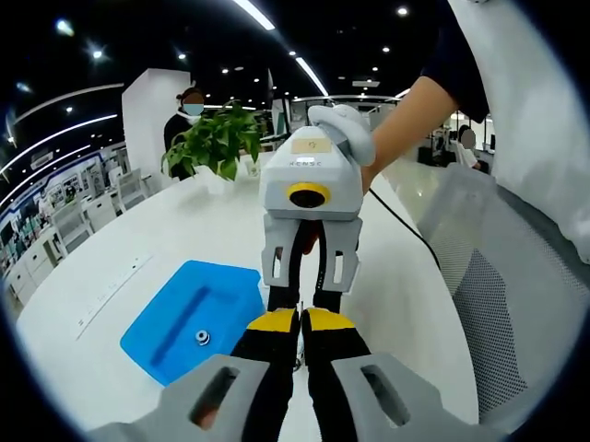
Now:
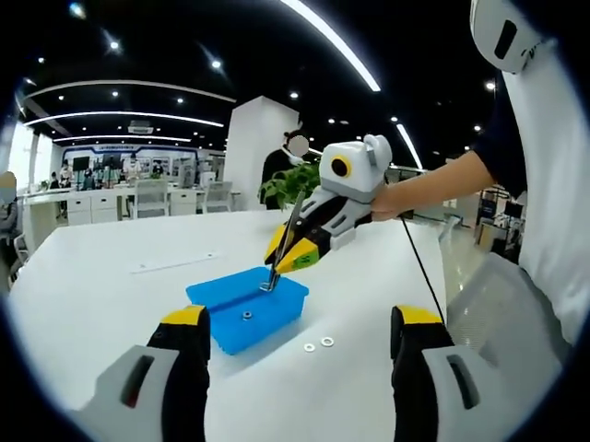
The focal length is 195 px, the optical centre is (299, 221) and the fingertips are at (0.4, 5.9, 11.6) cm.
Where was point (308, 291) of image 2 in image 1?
[258, 274]
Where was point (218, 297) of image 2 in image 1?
[161, 328]
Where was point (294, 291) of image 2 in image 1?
[243, 279]
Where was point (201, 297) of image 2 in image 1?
[142, 341]
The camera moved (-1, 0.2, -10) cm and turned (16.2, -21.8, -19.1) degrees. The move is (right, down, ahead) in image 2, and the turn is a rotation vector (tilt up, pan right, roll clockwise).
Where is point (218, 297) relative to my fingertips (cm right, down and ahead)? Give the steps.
Match in image 1: (161, 328)
Lens distortion: noticeable, but triangulation still works here
With the camera's turn undone = (161, 328) rotated by (-16.2, 21.8, 19.1) degrees = (206, 338)
Parallax in y = 338 - 297 = 41 px
Pixels from centre = 338 - 221 = 117 px
Depth = (focal length · move down - pixels from centre · move ahead) / parallax = (195 · 0.2 - 117 · (-10)) / 41 = (39 - (-1170)) / 41 = 1209 / 41 = 29.5 cm
Right of the camera ≈ -13.9 cm
Down from the camera ≈ 13.1 cm
From the fingertips = (right, down, depth) - fingertips = (-13.9, 13.1, 29.5) - (0.4, 5.9, 11.6) = (-14.3, 7.2, 17.9) cm
Is that point where the fingertips would close? no
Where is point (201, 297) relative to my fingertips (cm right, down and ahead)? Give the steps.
Match in image 1: (142, 341)
Lens distortion: noticeable, but triangulation still works here
With the camera's turn undone = (142, 341) rotated by (-16.2, 21.8, 19.1) degrees = (189, 342)
Parallax in y = 342 - 297 = 45 px
Pixels from centre = 342 - 221 = 121 px
Depth = (focal length · move down - pixels from centre · move ahead) / parallax = (195 · 0.2 - 121 · (-10)) / 45 = (39 - (-1210)) / 45 = 1249 / 45 = 27.8 cm
Right of the camera ≈ -16.3 cm
Down from the camera ≈ 12.8 cm
From the fingertips = (right, down, depth) - fingertips = (-16.3, 12.8, 27.8) - (0.4, 5.9, 11.6) = (-16.7, 6.9, 16.2) cm
Is that point where the fingertips would close? no
